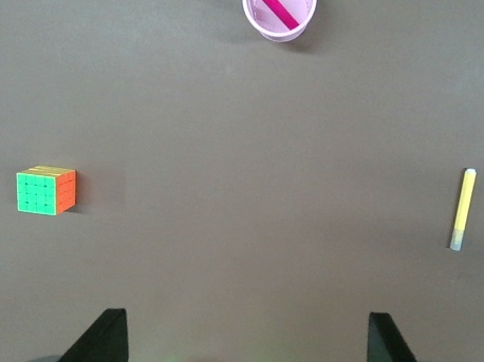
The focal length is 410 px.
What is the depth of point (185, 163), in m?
0.644
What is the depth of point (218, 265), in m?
0.681
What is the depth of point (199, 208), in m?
0.660
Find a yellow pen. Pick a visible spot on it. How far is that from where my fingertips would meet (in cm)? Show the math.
Where the fingertips would meet: pixel (247, 335), depth: about 16.4 cm
Yellow pen: pixel (468, 176), depth: about 62.1 cm
Forward = object depth - fingertip depth = 62.1 - 16.4 = 45.7 cm
Right of the fingertips: about 30.7 cm
Down from the fingertips: about -6.8 cm
Total distance = sqrt(forward^2 + right^2 + down^2) = sqrt(45.7^2 + 30.7^2 + (-6.8)^2) = 55.5 cm
